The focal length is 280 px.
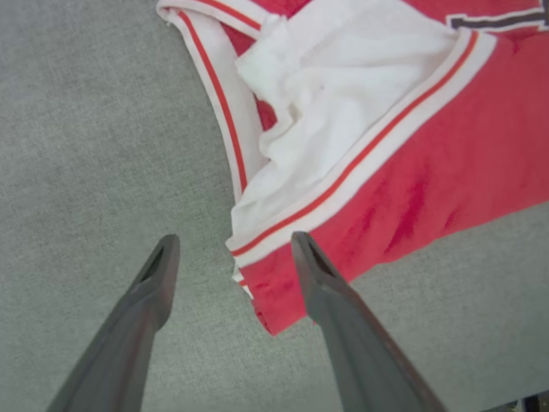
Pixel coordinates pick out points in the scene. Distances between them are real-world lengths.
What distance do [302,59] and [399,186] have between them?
8.4 cm

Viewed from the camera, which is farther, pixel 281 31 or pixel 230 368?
pixel 230 368

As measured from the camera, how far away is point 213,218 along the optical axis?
0.539 feet

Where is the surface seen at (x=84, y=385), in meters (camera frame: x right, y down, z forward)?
(-0.036, 0.034, 0.050)

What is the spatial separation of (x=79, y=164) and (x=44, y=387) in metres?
0.157

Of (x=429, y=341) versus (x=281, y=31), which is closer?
(x=281, y=31)

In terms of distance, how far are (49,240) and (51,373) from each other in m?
0.094

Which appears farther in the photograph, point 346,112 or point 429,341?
point 429,341

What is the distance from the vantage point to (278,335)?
0.177 m

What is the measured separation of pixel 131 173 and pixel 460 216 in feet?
0.628

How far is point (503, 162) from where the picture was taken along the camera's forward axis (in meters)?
0.164

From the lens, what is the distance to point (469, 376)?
0.193 m

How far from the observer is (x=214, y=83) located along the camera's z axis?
15.3cm

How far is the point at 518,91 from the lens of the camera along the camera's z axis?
0.159m

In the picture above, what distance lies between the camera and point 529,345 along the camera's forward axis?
19.0 cm

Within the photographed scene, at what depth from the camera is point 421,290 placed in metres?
0.178

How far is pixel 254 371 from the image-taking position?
0.182 metres

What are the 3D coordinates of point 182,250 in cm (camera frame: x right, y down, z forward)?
(-5.5, 2.6, 16.5)

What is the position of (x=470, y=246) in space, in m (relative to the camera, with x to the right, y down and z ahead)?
(0.112, 0.023, 0.176)

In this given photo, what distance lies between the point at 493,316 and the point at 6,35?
1.119 feet

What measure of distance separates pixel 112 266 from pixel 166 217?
0.047 m
